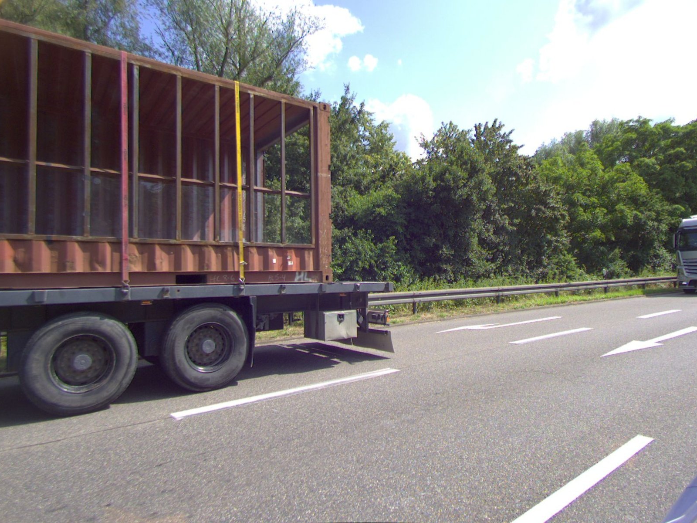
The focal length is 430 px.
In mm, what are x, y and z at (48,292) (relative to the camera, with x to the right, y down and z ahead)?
(-2984, 295, 4461)

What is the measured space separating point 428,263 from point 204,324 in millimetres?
14084

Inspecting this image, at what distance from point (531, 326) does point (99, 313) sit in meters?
8.84

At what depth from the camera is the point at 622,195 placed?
29918 millimetres

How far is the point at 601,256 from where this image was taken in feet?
92.4

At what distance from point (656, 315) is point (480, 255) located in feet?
27.2

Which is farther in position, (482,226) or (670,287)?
(670,287)

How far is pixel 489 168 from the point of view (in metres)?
19.8

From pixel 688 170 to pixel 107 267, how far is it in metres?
43.1

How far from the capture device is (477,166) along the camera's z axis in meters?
18.0

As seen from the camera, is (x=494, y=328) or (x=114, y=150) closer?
(x=114, y=150)

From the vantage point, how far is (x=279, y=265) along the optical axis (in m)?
5.93

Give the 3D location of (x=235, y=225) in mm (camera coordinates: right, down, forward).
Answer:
(-2078, -650, 8097)

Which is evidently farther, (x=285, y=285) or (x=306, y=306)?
(x=306, y=306)

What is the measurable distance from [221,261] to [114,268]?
1169 mm

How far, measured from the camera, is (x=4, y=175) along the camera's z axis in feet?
20.5

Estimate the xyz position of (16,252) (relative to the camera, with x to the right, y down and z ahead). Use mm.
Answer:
(-3213, -90, 4352)

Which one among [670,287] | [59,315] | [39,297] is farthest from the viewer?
[670,287]

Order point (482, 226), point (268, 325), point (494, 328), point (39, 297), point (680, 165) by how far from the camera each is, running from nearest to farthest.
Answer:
point (39, 297), point (268, 325), point (494, 328), point (482, 226), point (680, 165)

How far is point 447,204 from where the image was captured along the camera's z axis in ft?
57.7

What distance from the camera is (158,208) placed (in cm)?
736

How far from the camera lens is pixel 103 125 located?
4.79 meters

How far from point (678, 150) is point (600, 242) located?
11.0m
